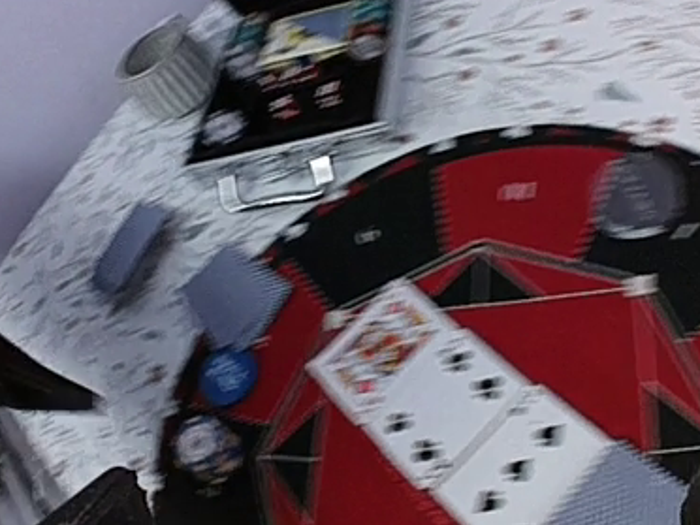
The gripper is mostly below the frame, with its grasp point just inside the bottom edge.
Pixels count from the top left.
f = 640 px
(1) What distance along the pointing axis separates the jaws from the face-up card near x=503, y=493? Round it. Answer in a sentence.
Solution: It's 6 inches.
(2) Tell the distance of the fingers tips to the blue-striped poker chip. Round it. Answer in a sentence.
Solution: The blue-striped poker chip is 15 inches away.
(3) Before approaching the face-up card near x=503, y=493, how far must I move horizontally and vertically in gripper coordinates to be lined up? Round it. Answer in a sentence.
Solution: Move 2 inches to the right and 8 inches down.
